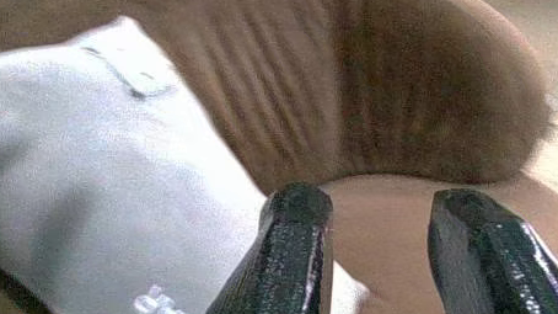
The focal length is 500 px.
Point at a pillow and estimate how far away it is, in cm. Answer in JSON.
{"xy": [60, 184], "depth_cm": 38.4}
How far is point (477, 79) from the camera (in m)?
0.72
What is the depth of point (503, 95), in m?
0.72
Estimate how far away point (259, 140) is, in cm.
70.2
